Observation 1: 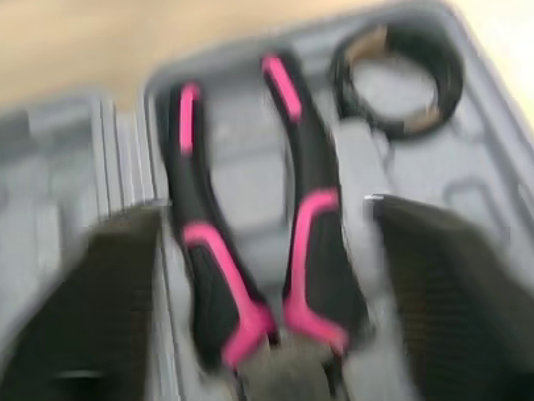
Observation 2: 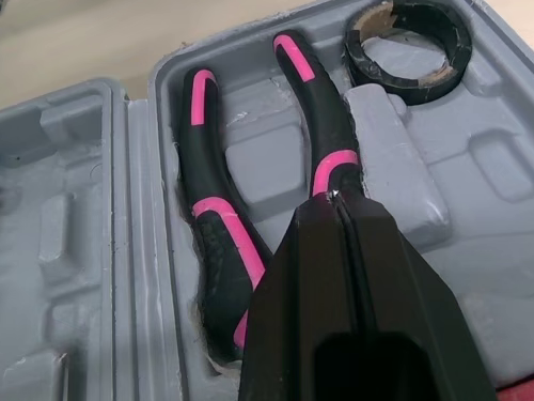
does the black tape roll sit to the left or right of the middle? right
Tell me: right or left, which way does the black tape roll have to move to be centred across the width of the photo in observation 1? left
